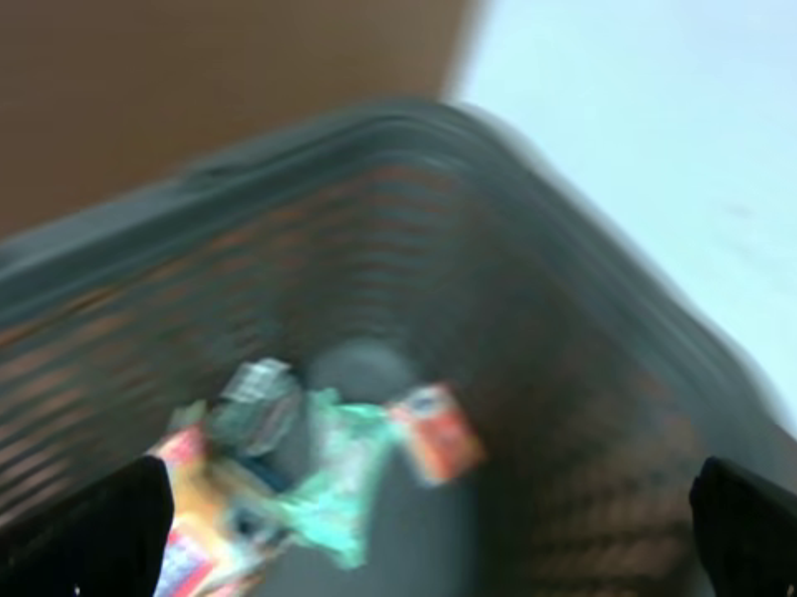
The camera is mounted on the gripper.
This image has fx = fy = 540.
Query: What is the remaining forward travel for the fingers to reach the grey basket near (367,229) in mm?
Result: 266
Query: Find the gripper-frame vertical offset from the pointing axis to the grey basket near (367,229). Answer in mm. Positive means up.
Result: -42
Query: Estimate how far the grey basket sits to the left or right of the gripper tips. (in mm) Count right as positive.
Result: -40
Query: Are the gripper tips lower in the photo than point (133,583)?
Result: no
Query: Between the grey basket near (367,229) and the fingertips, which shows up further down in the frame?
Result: the fingertips
